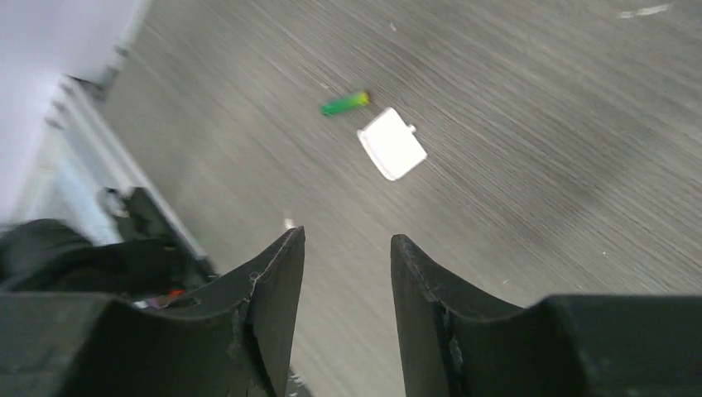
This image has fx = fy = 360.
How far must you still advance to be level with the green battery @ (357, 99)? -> 162 millimeters
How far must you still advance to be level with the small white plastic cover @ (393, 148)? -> 127 millimeters
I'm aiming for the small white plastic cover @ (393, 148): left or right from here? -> Right
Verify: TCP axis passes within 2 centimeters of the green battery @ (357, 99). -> No
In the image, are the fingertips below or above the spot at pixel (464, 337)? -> Above
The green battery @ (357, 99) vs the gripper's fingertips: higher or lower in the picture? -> Higher
